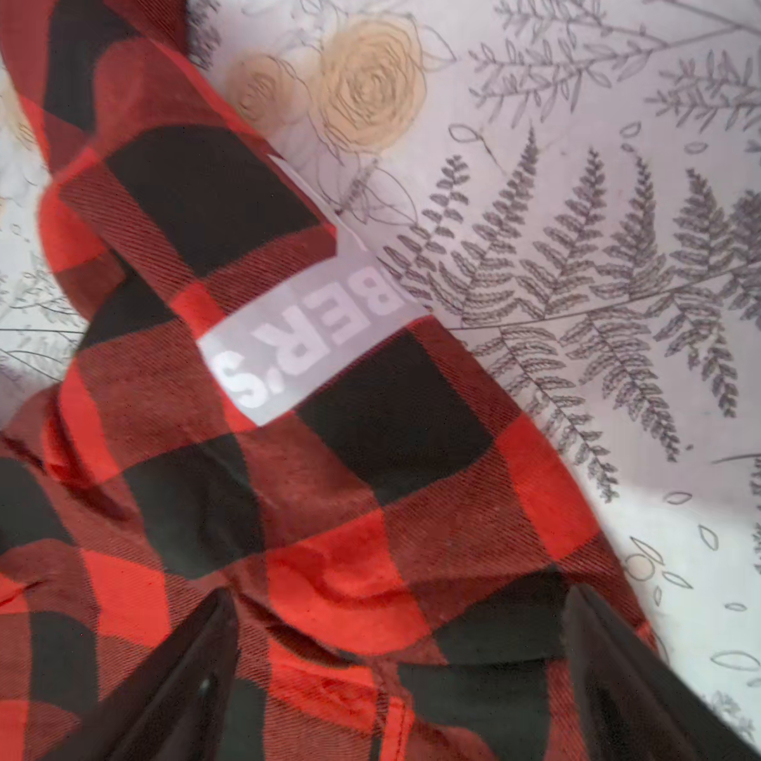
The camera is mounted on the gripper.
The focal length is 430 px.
Query: Is the gap between the fingertips and the cloth at pixel [8, 559] smaller than 2.8 inches?
Result: No
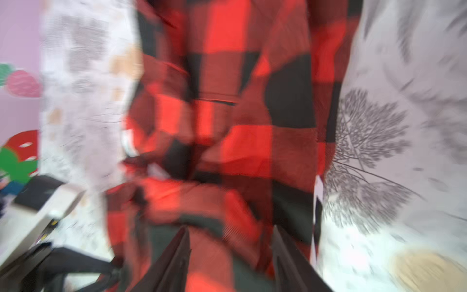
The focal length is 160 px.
Query: Is the gap between the fingertips and the cloth at pixel [231, 119] smaller than 1 inch?
Result: No
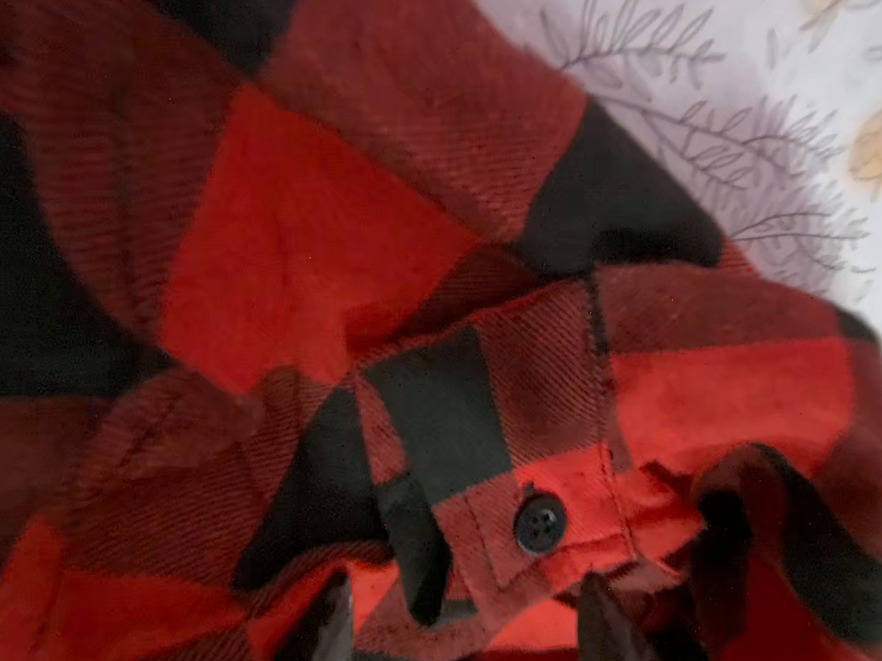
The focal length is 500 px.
Query: Is the gap between the fingertips and the cloth at pixel [253, 211] smaller than 4 inches?
Result: Yes
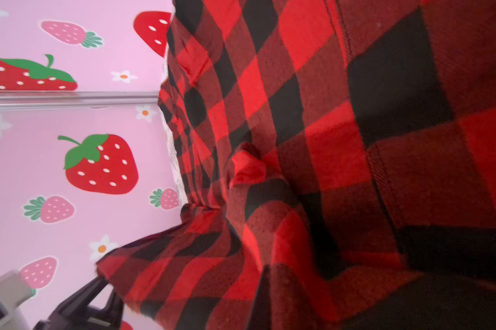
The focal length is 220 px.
Query: Is the gap between the fingertips and the cloth at pixel [376, 100] smaller than 1 inch?
Result: No
